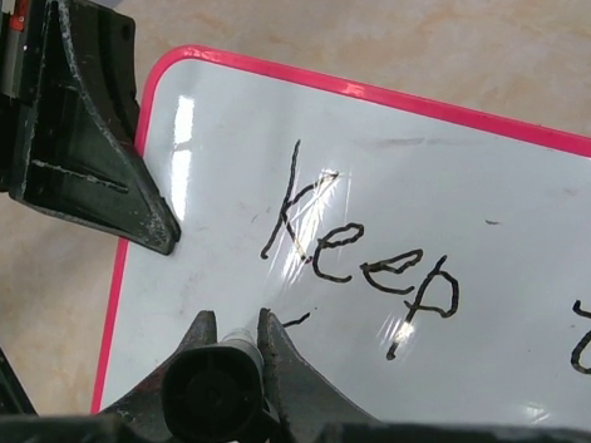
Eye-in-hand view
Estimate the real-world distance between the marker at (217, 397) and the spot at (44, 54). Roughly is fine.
0.20 metres

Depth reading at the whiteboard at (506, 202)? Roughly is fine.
0.18 metres

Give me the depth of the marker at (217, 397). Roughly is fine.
0.07 metres

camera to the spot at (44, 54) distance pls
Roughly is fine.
0.21 metres

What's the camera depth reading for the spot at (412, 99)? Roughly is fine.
0.19 metres

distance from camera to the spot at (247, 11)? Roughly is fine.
0.54 metres

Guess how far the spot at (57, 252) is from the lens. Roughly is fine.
0.45 metres

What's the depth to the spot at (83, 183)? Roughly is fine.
0.24 metres

